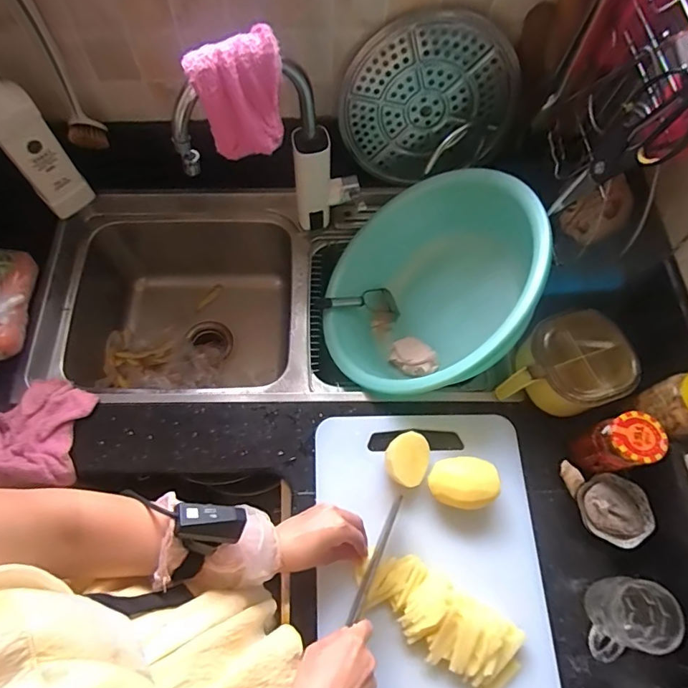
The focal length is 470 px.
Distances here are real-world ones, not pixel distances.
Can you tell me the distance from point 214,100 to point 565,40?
0.497m

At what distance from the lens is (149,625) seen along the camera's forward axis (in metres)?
0.397

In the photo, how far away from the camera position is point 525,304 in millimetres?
615

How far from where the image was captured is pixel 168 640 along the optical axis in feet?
1.290

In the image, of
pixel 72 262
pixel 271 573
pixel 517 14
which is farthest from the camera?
pixel 72 262

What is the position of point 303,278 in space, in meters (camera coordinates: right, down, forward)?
(-0.076, -0.119, 0.862)

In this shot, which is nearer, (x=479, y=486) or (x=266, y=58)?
(x=266, y=58)

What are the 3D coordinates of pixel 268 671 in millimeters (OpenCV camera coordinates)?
(-74, 320, 443)

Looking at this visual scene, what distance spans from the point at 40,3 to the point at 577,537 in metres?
1.055

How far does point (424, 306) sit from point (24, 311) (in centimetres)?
68.3

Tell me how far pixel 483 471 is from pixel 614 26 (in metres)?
0.582

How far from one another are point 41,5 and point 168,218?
354 mm

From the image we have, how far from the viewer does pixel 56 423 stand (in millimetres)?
679

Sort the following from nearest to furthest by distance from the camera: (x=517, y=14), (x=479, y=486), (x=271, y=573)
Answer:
(x=271, y=573)
(x=479, y=486)
(x=517, y=14)

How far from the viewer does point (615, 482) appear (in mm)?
668

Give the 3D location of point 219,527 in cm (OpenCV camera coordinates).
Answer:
(-12.6, 18.6, 46.1)

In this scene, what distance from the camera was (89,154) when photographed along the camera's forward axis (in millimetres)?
831

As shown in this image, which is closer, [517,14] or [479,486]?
[479,486]

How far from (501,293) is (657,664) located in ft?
1.727

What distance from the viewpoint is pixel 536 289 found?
2.053ft

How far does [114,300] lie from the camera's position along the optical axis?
102.4cm

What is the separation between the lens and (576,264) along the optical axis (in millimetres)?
803
